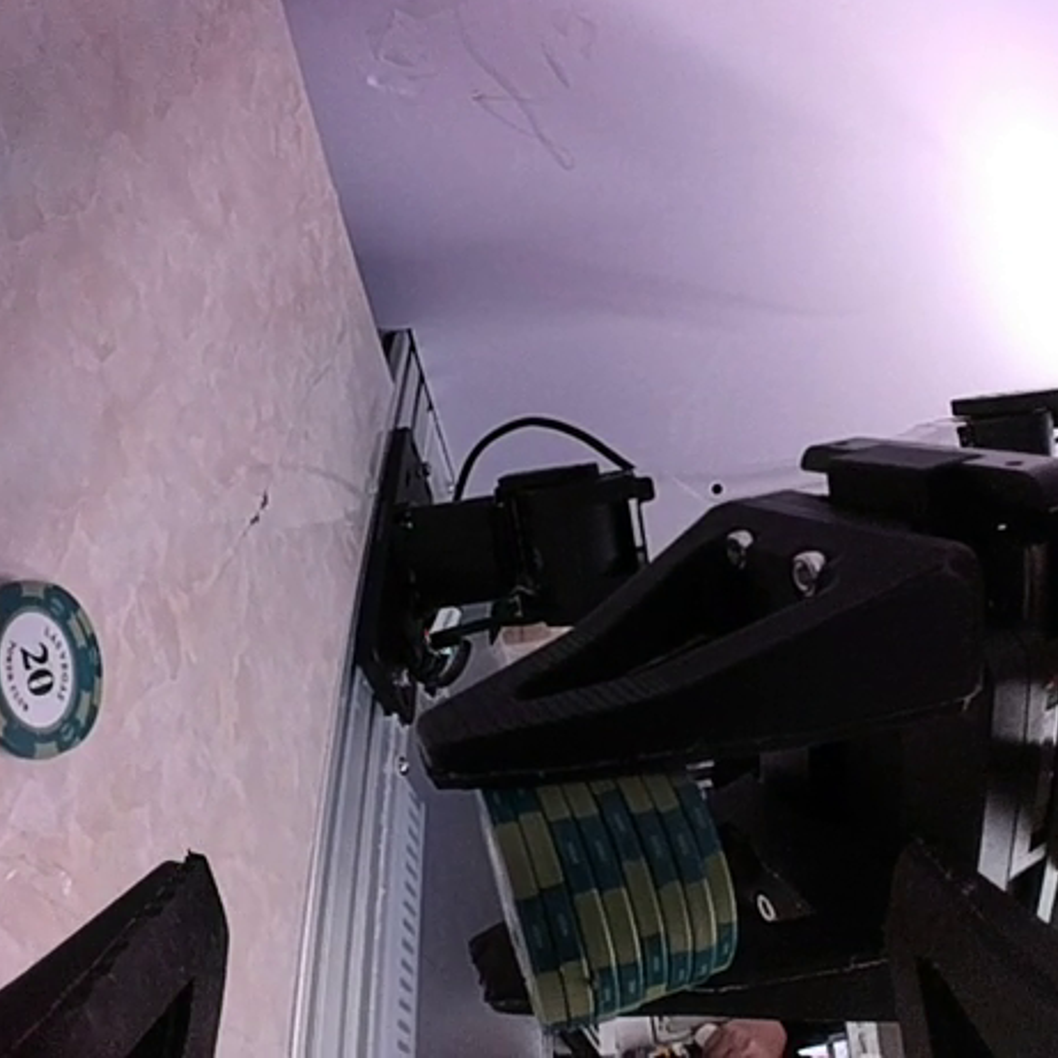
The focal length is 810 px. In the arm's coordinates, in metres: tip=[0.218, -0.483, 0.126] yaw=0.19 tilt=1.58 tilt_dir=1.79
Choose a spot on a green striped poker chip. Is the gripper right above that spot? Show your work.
Green striped poker chip: pixel (30, 655)
Going straight down, the gripper lands at: (552, 909)
Offset right in the picture ≈ -0.017 m
Offset up in the picture ≈ 0.061 m
Picture right, in the arm's axes = (cos(yaw), sin(yaw)) = (cos(0.19), sin(0.19)) = (0.982, 0.189)
Picture up, in the arm's axes = (-sin(yaw), cos(yaw)) = (-0.189, 0.982)
Move = offset right × picture right + offset up × picture up = -0.017 × (0.982, 0.189) + 0.061 × (-0.189, 0.982) = (-0.028, 0.057) m
Goal = tip + move = (0.218, -0.483) + (-0.028, 0.057) = (0.190, -0.426) m
Length of the move = √((-0.028)² + 0.057²) = 0.064 m
Lined up (within 0.02 m)? 0.064 ≥ 0.02, so no
